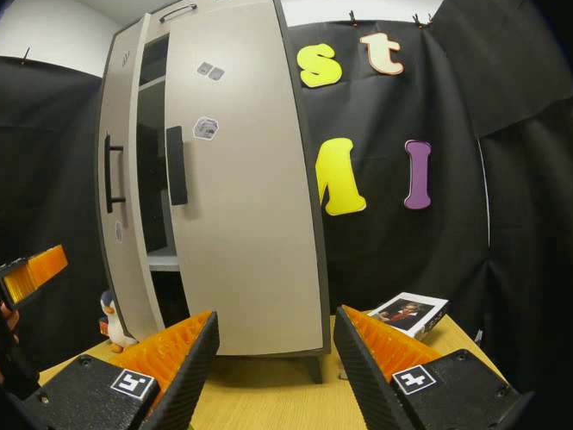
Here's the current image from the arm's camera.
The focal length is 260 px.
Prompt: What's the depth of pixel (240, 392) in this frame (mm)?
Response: 419 mm

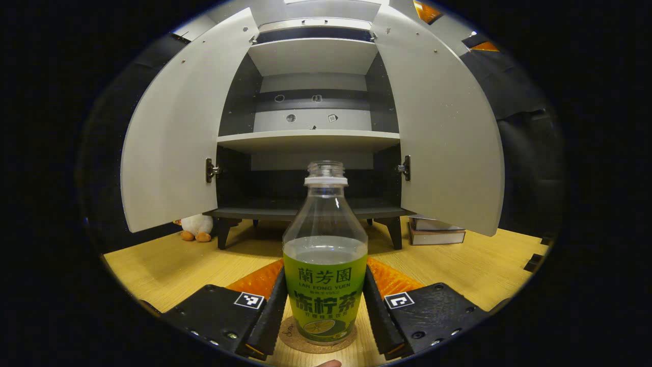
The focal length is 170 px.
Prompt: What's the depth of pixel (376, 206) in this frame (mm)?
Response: 427 mm

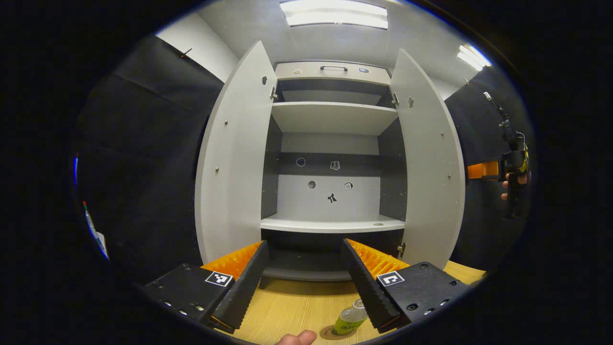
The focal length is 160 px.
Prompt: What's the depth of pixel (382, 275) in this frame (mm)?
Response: 68 mm

